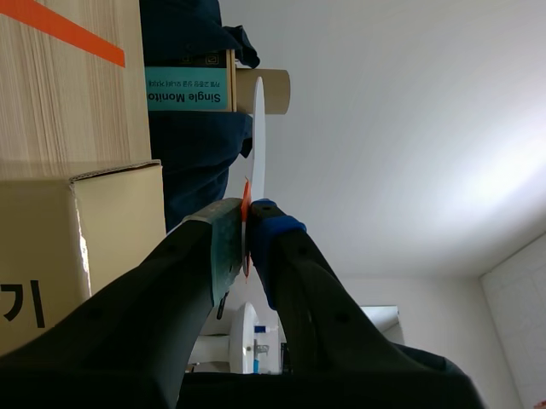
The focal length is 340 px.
Operator: Estimate how far pixel column 344, row 227 lies from the box @ column 51, row 247 in the physical scene.
Robot: Approximately 5.9ft
Operator: Pixel column 533, row 73 from pixel column 226, row 359, distance?
Robot: Approximately 7.1ft
Operator: Figure out whether pixel column 427, row 285 or the box @ column 51, row 247 is nearer the camera.
Robot: The box @ column 51, row 247
Operator: closer to camera: pixel column 500, row 261 or pixel column 344, row 227?
Robot: Pixel column 344, row 227
Operator: Guess how far pixel column 533, row 73 is from the lens.
Robot: Approximately 3.3ft
Operator: Can you tell if pixel column 226, row 359 is more than 10ft away from the camera?
Robot: Nope
Operator: Could you estimate how far pixel column 14, row 177 is from the camera?
Robot: Approximately 0.4ft
Operator: How far is pixel column 479, row 324 from where the picture was taken?
Robot: Approximately 7.5ft
